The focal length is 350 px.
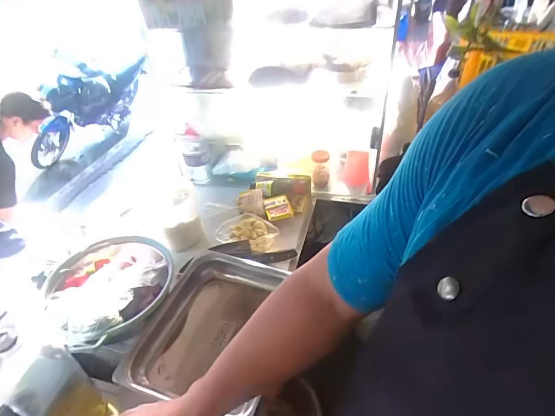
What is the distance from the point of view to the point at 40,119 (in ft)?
5.280

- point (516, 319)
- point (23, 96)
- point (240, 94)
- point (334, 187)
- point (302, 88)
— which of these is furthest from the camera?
point (23, 96)

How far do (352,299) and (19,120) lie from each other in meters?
1.723

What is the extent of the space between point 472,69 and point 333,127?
0.492m

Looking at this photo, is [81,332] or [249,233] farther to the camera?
[249,233]

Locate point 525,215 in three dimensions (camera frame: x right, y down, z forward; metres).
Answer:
(0.134, 0.004, 0.191)

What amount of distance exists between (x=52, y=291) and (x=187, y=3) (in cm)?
62.9

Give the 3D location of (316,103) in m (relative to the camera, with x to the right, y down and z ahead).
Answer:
(0.105, -0.285, 0.962)

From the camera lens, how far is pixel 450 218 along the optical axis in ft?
0.771

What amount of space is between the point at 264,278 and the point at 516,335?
2.050 feet

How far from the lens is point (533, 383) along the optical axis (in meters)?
0.193

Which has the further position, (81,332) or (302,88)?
(302,88)

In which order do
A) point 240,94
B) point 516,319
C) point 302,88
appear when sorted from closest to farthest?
point 516,319 < point 302,88 < point 240,94

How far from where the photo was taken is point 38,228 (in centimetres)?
181.9

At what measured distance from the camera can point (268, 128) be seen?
1.027m

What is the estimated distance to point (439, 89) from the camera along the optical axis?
1367 millimetres

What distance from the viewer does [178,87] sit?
3.328ft

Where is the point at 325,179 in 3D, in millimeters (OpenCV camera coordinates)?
(148, -89, 1092)

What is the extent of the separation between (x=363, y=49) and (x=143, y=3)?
1.749 ft

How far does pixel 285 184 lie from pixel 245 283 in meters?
0.362

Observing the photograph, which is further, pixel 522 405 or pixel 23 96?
pixel 23 96

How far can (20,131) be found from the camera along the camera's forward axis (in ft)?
5.214

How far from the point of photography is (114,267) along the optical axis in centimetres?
80.8
